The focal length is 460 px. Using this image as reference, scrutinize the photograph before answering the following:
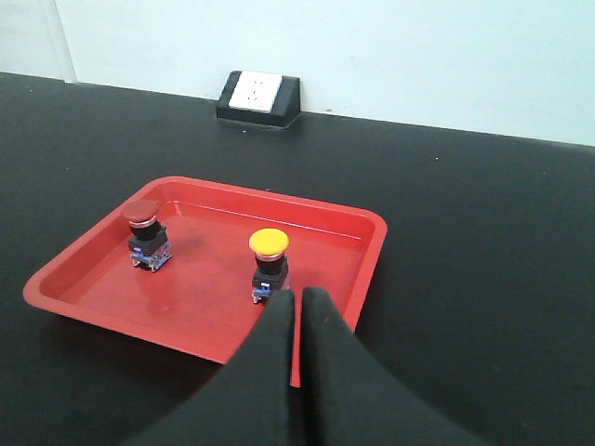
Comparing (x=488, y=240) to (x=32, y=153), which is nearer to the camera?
(x=488, y=240)

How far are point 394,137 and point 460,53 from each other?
0.565 feet

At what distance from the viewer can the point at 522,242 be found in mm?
562

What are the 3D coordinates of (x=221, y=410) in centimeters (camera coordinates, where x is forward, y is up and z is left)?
(6.6, -2.9, 1.1)

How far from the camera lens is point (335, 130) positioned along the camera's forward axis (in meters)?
0.844

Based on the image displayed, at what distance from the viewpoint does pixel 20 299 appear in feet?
1.610

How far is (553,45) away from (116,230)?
69.3 cm

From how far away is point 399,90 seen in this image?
84.1 centimetres

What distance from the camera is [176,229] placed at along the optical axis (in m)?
0.590

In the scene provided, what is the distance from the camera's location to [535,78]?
0.752 metres

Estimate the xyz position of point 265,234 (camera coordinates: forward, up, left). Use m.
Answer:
(0.451, -0.026, 0.032)

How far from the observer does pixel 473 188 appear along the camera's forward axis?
26.34 inches

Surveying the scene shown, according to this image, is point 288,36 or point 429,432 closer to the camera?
point 429,432

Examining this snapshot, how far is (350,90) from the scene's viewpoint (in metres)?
0.873

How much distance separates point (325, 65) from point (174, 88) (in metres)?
0.355

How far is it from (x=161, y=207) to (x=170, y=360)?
0.260 m

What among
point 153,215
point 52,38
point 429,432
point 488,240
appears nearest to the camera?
point 429,432

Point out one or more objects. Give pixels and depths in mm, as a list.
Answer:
- yellow-capped switch (268,266): 447 mm
